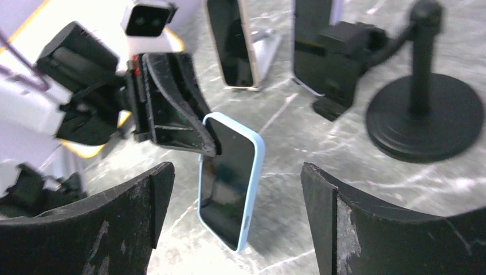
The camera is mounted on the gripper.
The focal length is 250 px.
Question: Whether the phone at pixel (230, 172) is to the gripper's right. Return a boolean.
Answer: false

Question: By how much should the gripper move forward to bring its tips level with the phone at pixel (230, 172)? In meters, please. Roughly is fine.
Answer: 0.05 m

